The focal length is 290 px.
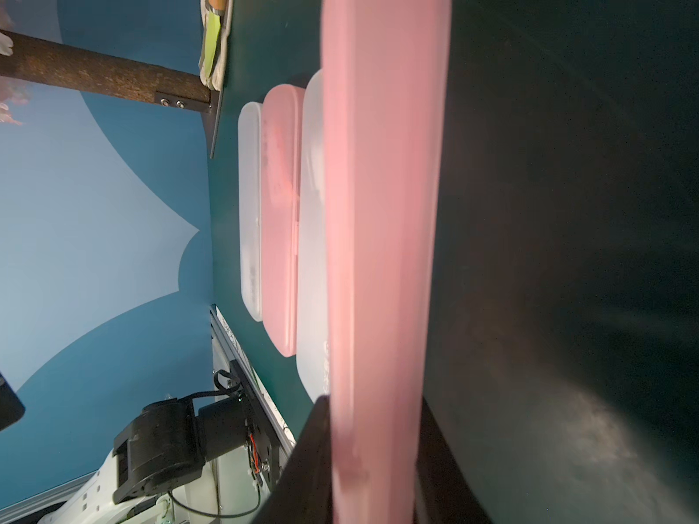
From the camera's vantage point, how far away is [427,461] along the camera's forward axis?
0.067 m

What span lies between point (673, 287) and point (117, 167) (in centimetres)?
70.5

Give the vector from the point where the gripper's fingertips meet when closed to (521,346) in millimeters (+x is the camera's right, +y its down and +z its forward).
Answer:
(62, -16, 13)

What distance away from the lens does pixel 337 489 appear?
0.220 feet

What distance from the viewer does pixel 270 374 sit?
1.188 feet

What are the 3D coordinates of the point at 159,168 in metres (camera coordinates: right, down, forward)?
(-0.366, -0.169, 0.568)

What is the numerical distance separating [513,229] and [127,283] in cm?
69.1

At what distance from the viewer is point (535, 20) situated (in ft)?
0.306

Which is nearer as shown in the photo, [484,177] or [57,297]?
[484,177]

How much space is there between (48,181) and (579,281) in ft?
2.342

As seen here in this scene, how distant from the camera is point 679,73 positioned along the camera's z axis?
6.9cm

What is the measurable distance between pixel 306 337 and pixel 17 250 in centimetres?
58.4

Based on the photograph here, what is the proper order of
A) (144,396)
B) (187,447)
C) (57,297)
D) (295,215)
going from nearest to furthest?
1. (295,215)
2. (187,447)
3. (57,297)
4. (144,396)

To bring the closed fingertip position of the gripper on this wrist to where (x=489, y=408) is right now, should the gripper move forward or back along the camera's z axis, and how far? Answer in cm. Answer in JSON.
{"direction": "forward", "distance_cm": 2.7}

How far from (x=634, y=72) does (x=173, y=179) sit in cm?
67.1

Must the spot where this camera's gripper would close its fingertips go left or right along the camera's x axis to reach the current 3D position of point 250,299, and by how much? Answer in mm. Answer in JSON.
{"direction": "left", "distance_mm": 113}

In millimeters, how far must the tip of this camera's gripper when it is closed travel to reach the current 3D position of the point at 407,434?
39

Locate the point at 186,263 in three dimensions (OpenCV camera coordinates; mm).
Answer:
(-344, 1, 634)

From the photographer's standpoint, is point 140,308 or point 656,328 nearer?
point 656,328

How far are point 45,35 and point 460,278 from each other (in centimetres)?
70.5

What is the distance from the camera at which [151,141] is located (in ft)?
1.807

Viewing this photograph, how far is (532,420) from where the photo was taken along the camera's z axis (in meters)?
0.111

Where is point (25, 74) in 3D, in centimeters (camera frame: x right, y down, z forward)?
(-40.1, -21.6, 36.3)

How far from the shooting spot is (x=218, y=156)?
0.497 metres

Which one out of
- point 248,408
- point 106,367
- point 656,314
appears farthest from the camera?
point 106,367

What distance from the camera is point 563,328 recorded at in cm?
9.8
